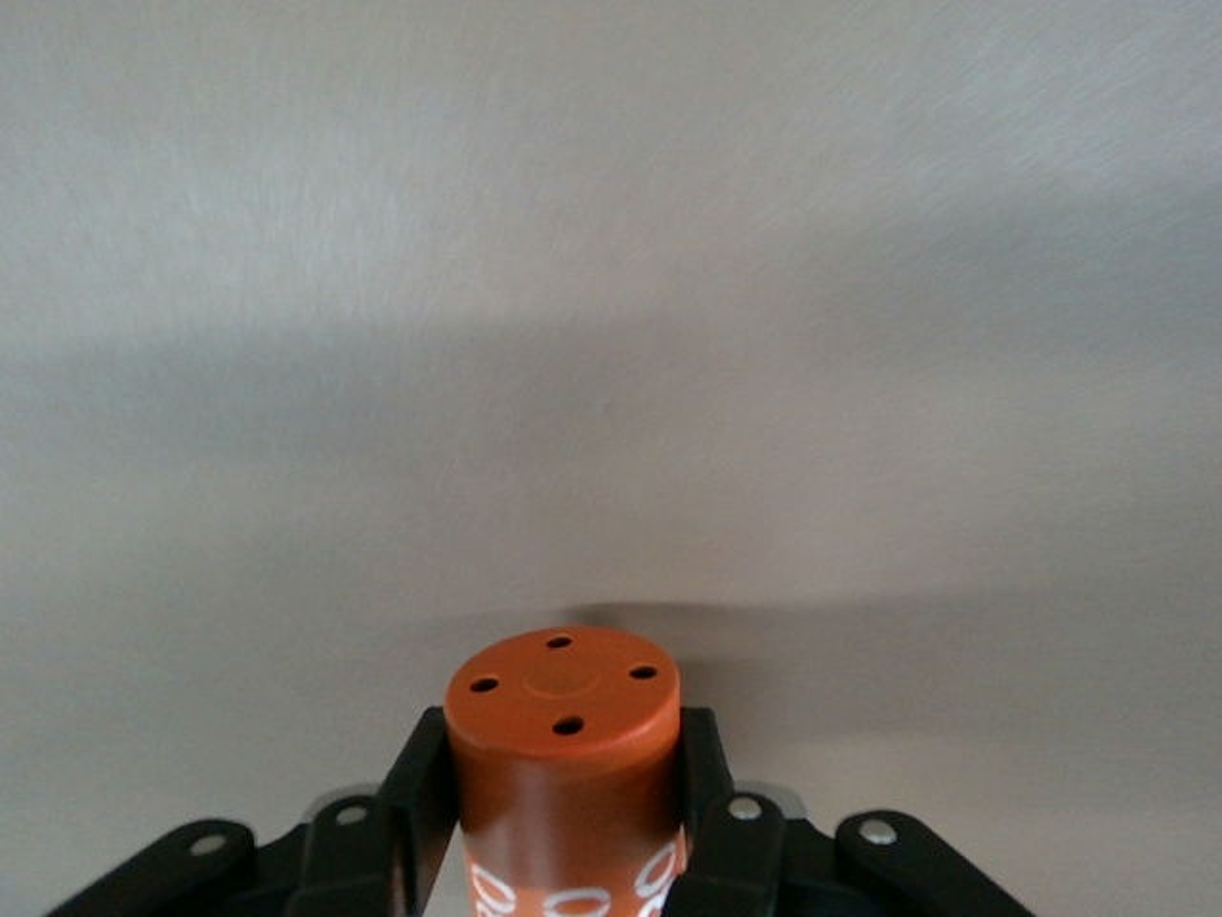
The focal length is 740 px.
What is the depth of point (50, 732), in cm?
20.0
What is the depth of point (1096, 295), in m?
0.142
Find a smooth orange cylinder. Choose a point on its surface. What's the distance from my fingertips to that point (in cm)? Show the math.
Where the fingertips would meet: pixel (570, 746), depth ≈ 16.4 cm
Smooth orange cylinder: pixel (566, 765), depth ≈ 11.9 cm
Ahead = object depth − fingertip depth = 11.9 − 16.4 = -4.5 cm
Right of the fingertips ≈ 0.2 cm
Down from the fingertips ≈ -1.4 cm
Straight-line distance = √(ahead² + right² + down²) = √((-4.5)² + 0.2² + (-1.4)²) = 4.7 cm
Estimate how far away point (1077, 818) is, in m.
0.174
